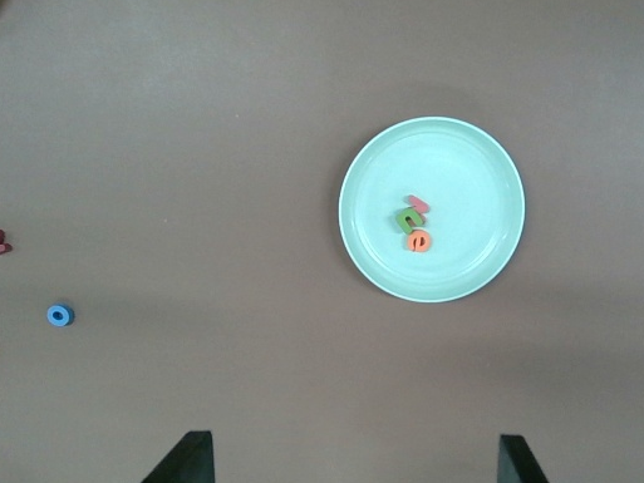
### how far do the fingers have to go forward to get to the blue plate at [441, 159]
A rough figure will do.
38 cm.

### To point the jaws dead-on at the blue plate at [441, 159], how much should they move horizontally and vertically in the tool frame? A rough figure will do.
Right 7 cm / up 13 cm.

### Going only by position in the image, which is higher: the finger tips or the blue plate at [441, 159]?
The blue plate at [441, 159].

